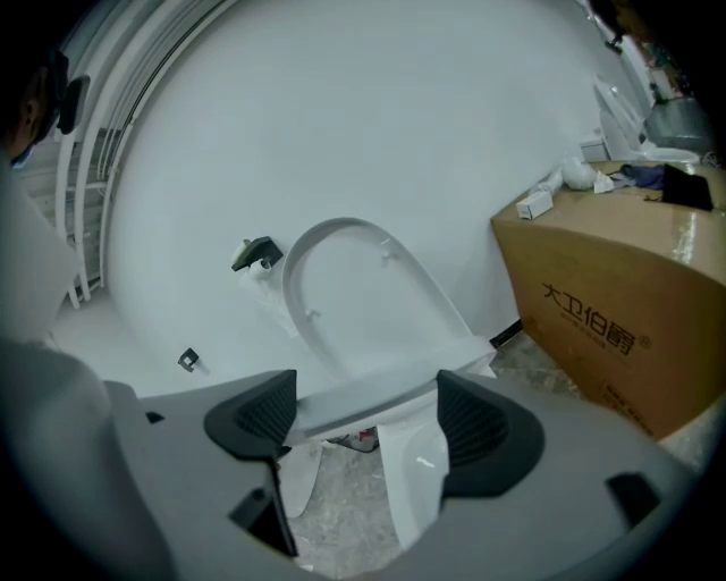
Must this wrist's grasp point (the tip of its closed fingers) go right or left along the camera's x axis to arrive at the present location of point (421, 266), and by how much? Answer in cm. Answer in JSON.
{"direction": "right", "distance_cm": 14.3}

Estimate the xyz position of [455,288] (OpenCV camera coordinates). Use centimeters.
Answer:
(38.6, 0.0, 64.6)

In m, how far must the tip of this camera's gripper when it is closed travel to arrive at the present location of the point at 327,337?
0.38

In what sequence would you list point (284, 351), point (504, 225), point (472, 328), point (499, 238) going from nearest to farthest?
point (504, 225) < point (499, 238) < point (472, 328) < point (284, 351)

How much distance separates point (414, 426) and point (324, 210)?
2.354 ft

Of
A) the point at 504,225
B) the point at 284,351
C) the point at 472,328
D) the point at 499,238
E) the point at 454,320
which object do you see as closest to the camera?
the point at 454,320

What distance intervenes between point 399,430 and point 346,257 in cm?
48.6

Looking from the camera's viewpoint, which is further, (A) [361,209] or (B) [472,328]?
(B) [472,328]

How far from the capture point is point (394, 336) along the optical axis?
0.45 m

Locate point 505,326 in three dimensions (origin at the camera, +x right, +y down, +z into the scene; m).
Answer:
(0.730, 0.189, 0.704)

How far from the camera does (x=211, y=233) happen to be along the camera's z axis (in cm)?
60.7

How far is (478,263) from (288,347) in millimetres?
945

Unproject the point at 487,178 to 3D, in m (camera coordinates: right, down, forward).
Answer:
(0.464, -0.404, 0.479)

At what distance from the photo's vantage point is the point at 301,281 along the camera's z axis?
17.62 inches

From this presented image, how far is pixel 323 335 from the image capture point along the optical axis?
18.47 inches

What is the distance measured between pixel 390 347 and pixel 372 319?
99mm

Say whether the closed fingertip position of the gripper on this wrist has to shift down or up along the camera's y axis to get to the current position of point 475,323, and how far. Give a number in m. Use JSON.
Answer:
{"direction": "down", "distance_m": 0.111}

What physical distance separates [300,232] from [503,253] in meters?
0.80

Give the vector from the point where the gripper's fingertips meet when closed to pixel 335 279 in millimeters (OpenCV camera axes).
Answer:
(-59, -77, 333)

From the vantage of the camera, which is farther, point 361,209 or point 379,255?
point 361,209

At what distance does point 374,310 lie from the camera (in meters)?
0.44

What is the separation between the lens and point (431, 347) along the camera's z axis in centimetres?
44.6

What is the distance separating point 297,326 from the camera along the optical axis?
1.424 feet

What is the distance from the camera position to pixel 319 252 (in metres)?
0.43

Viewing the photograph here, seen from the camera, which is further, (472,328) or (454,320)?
(472,328)

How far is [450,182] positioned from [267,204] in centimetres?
67.3

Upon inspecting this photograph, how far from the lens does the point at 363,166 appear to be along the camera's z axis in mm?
503
